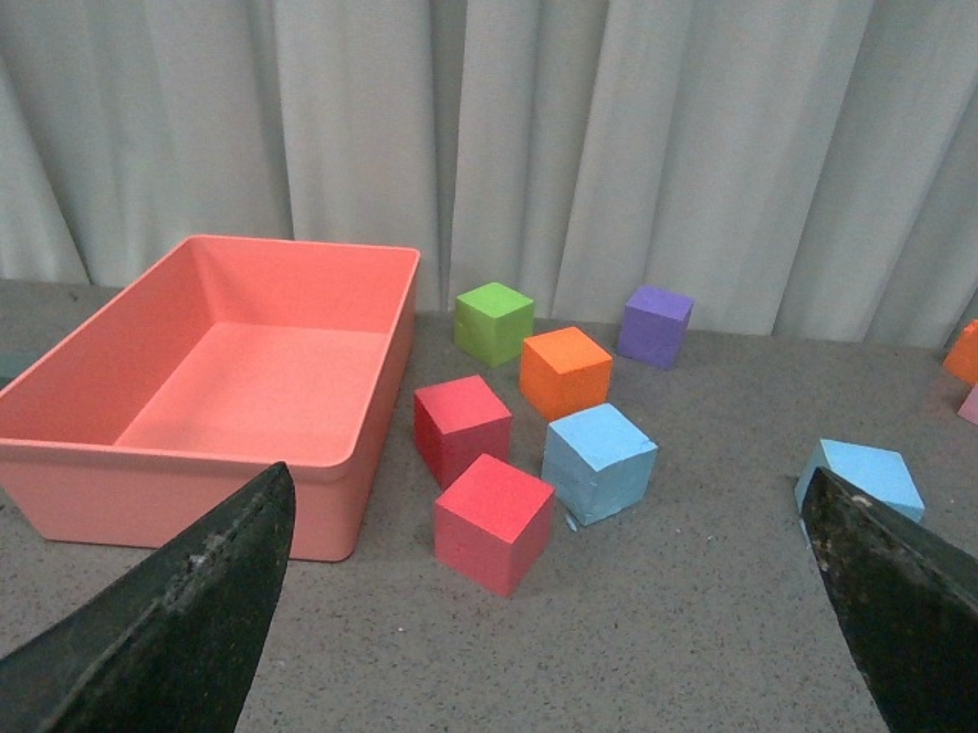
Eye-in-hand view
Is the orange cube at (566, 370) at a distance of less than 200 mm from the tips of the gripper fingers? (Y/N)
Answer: N
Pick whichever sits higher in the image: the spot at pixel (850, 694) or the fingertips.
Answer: the fingertips
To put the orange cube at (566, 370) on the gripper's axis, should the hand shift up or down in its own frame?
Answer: down
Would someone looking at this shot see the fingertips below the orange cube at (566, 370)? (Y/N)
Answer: Y
